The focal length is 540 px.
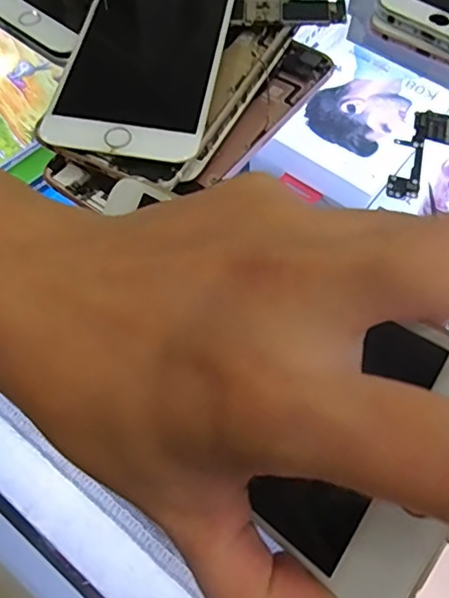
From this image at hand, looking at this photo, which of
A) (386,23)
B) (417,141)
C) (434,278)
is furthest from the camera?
(386,23)

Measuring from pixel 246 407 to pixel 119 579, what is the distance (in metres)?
0.378

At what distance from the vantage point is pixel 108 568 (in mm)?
411

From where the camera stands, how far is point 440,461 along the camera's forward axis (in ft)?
0.268

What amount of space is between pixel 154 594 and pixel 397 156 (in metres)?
0.434

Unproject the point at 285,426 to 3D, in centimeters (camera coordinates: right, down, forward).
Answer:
(1.0, 2.1, 9.0)

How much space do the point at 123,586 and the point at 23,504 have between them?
3.96 inches

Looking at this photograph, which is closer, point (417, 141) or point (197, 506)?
point (197, 506)

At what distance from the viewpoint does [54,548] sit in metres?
0.417

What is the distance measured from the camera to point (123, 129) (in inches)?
8.57

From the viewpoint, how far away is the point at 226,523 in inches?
4.82

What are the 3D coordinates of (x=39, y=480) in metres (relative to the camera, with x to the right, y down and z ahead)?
(-0.148, 0.145, 0.440)

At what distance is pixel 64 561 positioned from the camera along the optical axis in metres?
0.415

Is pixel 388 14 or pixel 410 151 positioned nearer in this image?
pixel 388 14

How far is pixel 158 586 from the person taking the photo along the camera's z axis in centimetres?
40.8

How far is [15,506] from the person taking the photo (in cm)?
43.0

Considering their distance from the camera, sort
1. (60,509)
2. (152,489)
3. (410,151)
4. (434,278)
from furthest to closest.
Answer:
1. (410,151)
2. (60,509)
3. (152,489)
4. (434,278)

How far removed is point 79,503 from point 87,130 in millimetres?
317

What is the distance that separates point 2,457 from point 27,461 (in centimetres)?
2.0

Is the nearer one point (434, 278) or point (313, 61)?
point (434, 278)

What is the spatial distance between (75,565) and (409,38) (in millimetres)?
414

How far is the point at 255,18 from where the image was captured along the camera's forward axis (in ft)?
0.842

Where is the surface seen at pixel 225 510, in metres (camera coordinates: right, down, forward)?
(0.000, 0.047, 0.122)
